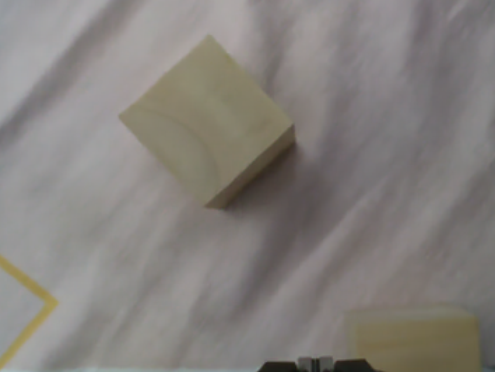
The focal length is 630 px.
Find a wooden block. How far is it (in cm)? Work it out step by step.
Position in the image: (206, 120)
Edges: (167, 165), (255, 84)
Span in pixels = sqrt((255 - 167)**2 + (165 - 84)**2) = 120 px
Real span ~ 5.7 cm
Distance from the camera = focal length * real span / span in pixels = 630 * 5.7 / 120 = 29.9 cm
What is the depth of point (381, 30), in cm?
36.5
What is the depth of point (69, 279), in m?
0.352
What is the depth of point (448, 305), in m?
0.360
